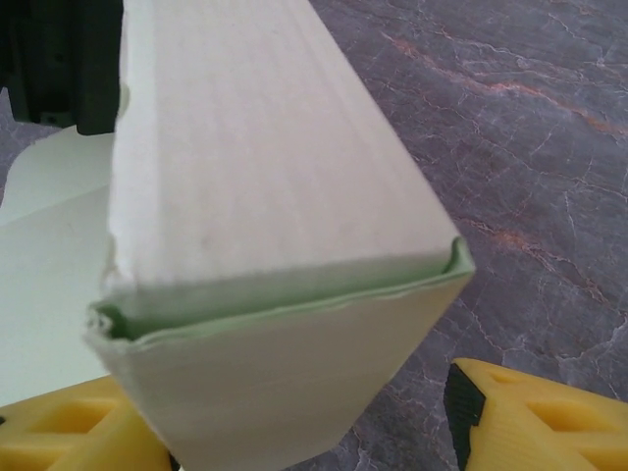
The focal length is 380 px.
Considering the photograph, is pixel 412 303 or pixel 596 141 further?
pixel 596 141

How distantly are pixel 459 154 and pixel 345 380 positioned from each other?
200 mm

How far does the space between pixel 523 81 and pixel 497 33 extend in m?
0.05

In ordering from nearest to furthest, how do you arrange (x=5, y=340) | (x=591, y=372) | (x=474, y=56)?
1. (x=591, y=372)
2. (x=5, y=340)
3. (x=474, y=56)

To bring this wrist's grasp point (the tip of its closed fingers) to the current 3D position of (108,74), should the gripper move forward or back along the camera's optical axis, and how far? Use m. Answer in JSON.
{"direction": "forward", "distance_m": 0.038}

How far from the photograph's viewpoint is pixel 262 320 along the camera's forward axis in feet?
0.14

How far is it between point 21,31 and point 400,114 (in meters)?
0.20

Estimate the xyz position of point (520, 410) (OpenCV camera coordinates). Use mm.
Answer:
(35, 31, 65)

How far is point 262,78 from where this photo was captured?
0.202ft

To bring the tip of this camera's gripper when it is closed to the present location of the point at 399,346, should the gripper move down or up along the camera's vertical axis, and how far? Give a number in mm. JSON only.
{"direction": "up", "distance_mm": 18}

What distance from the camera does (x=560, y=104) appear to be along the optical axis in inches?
9.44

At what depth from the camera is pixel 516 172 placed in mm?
221

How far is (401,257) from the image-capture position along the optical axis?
0.04 metres

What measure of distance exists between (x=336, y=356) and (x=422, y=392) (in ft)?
0.46

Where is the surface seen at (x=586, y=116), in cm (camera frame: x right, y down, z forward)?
(16.5, -7.1, 23.4)

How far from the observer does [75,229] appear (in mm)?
225

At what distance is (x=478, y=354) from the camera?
0.18 meters

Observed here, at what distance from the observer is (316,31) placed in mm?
75

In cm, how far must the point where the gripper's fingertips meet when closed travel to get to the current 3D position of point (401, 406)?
9.9

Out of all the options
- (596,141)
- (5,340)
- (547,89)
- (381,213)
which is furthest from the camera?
(547,89)

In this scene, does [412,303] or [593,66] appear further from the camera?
[593,66]

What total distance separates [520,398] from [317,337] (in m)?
0.05

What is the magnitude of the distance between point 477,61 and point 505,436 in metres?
0.26

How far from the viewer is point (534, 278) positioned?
192 millimetres

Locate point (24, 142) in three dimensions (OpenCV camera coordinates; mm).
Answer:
(-219, -67, 283)

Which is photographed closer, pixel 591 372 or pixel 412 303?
pixel 412 303

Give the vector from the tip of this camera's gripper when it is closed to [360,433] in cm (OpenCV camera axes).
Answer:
(1.9, 5.5, 7.7)
